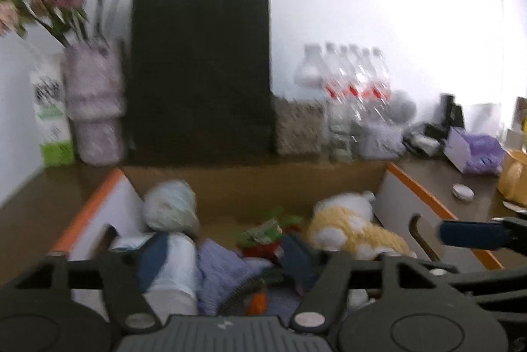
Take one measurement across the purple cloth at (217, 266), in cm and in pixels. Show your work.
Physical size ≈ 4.3 cm
Edge pixels: (200, 246), (236, 288)
Size in pixels = √((236 - 200)² + (288 - 246)²) = 55 px
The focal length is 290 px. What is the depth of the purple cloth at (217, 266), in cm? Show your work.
Depth = focal length · physical size / size in pixels = 290 · 4.3 / 55 = 22.7 cm
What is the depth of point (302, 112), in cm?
53.5
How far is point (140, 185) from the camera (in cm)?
33.4
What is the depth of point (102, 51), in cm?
46.2
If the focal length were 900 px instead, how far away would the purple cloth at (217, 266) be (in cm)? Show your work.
Depth = focal length · physical size / size in pixels = 900 · 4.3 / 55 = 70.4 cm
